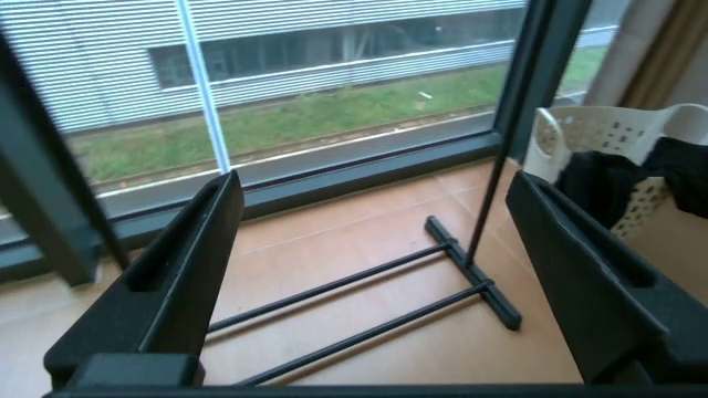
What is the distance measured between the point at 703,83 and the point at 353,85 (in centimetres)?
116.3

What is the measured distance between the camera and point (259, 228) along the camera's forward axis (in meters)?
1.102

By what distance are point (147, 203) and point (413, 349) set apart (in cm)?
88.1

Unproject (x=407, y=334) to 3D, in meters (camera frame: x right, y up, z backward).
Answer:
(0.130, -0.305, -0.798)

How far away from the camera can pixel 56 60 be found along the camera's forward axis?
813 millimetres

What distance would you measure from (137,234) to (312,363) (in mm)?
647

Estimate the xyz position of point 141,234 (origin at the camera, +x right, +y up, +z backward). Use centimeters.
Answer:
(-59.8, -10.9, -103.7)

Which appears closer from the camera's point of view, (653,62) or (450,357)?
(450,357)

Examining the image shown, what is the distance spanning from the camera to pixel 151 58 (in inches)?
34.45

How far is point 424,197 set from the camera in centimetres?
114.9

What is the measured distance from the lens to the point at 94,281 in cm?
99.5

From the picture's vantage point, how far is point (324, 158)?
1256mm

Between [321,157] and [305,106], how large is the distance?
19.5 cm

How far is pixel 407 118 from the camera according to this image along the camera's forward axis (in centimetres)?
130.6

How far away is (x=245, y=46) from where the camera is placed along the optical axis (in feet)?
3.115

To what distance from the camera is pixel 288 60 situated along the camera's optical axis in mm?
1012

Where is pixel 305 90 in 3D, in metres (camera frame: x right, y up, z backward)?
(-0.128, 0.321, -1.082)

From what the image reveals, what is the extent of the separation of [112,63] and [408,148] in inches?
36.49

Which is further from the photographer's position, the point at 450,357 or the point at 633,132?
the point at 633,132

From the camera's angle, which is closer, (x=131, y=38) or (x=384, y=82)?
(x=131, y=38)

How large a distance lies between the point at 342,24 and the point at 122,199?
0.818 metres
